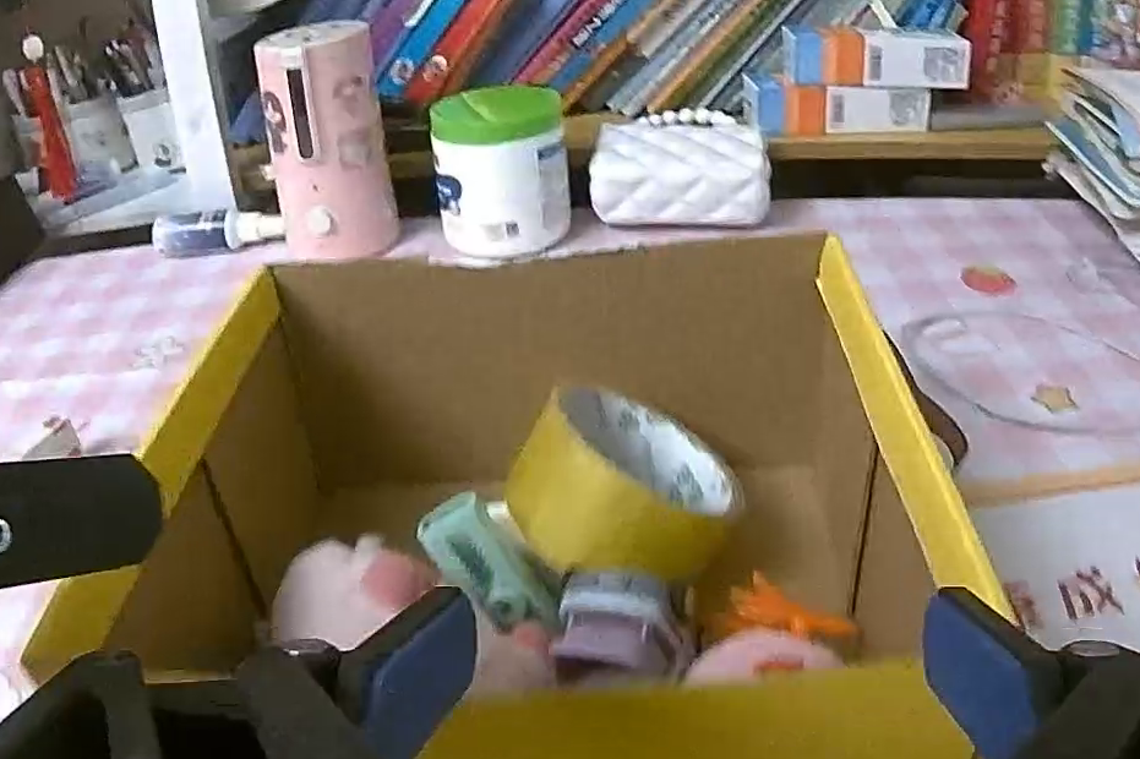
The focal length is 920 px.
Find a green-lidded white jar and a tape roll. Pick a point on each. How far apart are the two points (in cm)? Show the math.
Green-lidded white jar: at (498, 173), depth ≈ 58.5 cm
Tape roll: at (625, 491), depth ≈ 30.8 cm
Difference across the image ≈ 20.4 cm
Depth difference = 58.5 - 30.8 = 27.7 cm
Distance = √(difference across the image² + depth difference²) = √(20.4² + 27.7²) = 34.4 cm
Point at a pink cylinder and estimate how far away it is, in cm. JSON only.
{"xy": [322, 140], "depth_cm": 57.0}
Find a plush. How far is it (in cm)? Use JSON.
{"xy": [349, 580], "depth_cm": 26.3}
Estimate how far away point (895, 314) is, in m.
0.555
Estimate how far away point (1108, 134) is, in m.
0.592
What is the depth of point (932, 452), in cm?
24.9
